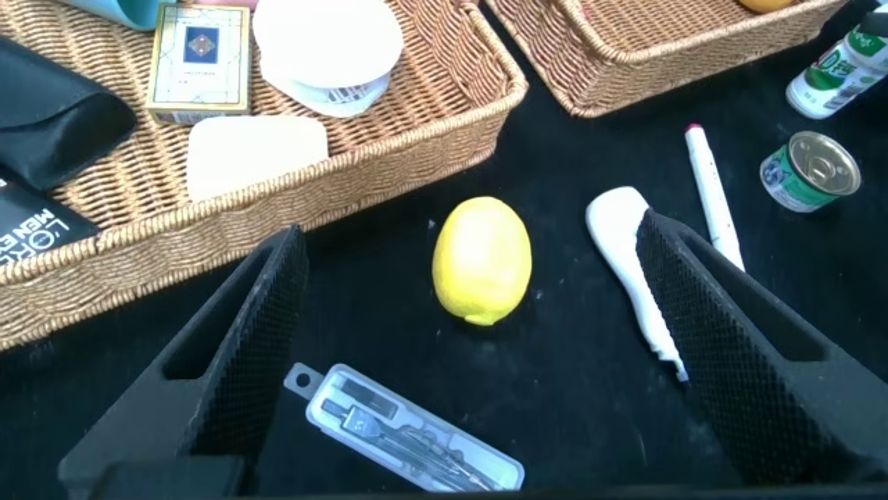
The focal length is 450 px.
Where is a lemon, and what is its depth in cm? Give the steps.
Pixel: (482, 247)
Edge pixels: (467, 322), (497, 200)
Apparent size = sqrt((497 - 467)**2 + (322 - 200)**2) = 126 px
Physical size ~ 7.6 cm
Depth = focal length * physical size / apparent size = 450 * 7.6 / 126 = 27.1 cm
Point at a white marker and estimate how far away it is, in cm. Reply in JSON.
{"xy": [723, 234], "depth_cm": 35.9}
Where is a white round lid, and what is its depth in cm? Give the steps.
Pixel: (335, 39)
Edge pixels: (258, 43), (403, 43)
Apparent size = 403 - 258 = 145 px
Physical size ~ 10.2 cm
Depth = focal length * physical size / apparent size = 450 * 10.2 / 145 = 31.7 cm
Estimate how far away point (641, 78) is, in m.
0.383
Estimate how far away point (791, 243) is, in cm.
38.5
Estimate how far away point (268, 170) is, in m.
0.274
